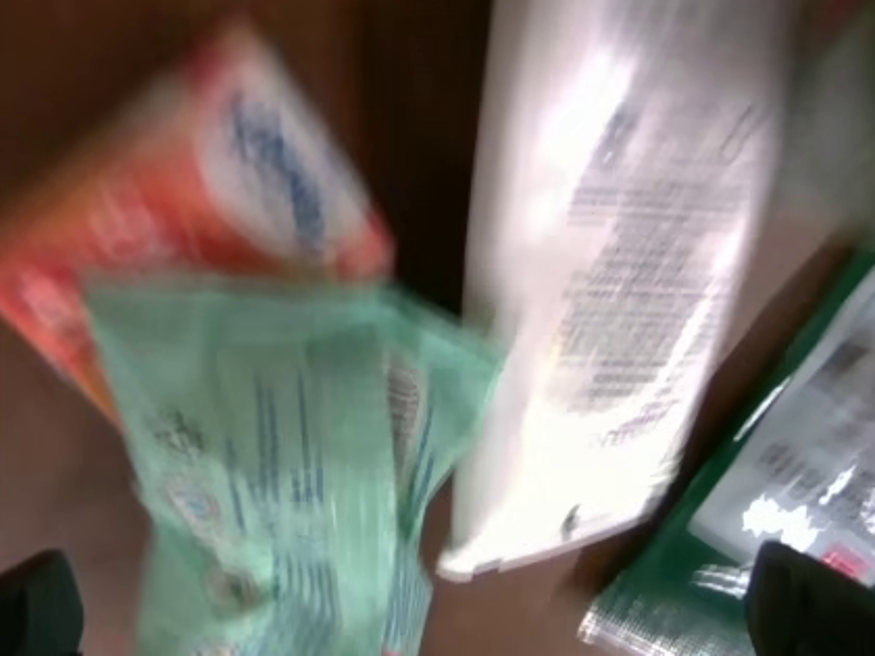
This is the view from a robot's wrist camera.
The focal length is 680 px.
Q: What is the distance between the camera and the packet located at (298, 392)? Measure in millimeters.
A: 131
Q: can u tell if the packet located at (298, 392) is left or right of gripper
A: left
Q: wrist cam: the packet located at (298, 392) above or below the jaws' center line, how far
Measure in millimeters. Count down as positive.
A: -6
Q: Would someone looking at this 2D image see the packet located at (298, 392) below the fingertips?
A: no
